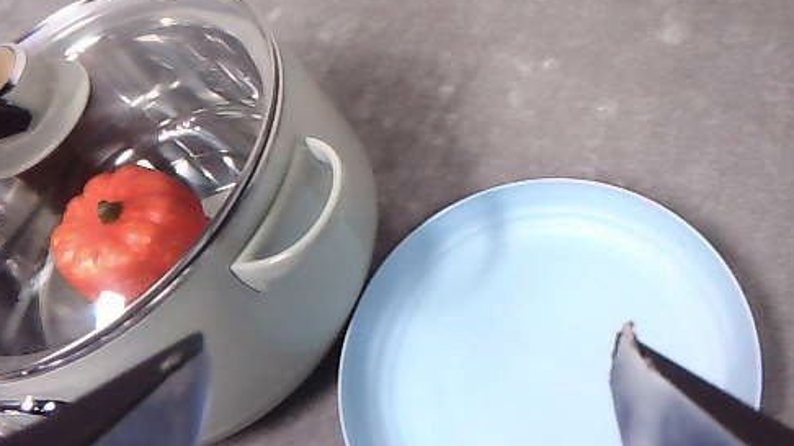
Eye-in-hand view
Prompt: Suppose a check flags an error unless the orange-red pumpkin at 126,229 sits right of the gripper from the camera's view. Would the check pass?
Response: No

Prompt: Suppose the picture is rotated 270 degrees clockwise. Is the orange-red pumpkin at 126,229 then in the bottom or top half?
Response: Bottom

